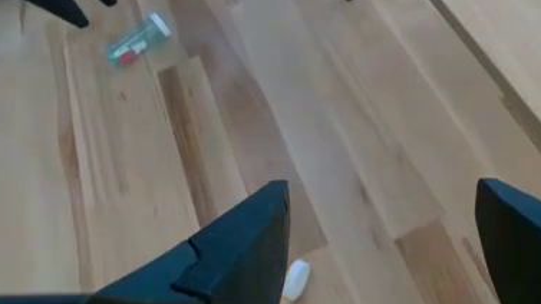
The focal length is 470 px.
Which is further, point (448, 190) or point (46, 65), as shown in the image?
point (46, 65)

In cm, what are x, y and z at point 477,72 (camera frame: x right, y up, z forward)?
(17.9, 6.8, 37.5)

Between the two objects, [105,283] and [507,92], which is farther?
[105,283]

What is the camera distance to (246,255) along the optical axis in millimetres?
74

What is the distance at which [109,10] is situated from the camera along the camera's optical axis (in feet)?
1.742

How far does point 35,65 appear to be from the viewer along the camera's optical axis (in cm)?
51.9

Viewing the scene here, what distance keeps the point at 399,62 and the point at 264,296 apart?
35.3 cm

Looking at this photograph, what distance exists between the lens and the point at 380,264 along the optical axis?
1.082 ft

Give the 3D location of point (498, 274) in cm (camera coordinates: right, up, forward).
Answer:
(4.6, -2.5, 8.9)

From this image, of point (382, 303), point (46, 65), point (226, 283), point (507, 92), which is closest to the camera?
point (226, 283)

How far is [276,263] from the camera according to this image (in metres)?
0.092

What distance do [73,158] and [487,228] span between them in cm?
41.6

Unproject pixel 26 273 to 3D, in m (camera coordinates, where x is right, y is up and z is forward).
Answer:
(-0.188, -0.094, 0.405)

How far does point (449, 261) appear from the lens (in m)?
0.316

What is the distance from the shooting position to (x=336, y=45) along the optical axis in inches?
16.92

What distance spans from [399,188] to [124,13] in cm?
35.7

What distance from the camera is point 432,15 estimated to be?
16.38 inches

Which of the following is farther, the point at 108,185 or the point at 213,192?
the point at 108,185

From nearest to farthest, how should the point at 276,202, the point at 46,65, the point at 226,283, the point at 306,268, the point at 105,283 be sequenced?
the point at 226,283
the point at 276,202
the point at 306,268
the point at 105,283
the point at 46,65

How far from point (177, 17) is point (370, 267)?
1.075 feet

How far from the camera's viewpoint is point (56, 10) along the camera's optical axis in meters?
0.381

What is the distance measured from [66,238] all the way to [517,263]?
0.393 meters

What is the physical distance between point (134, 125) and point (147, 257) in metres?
0.127
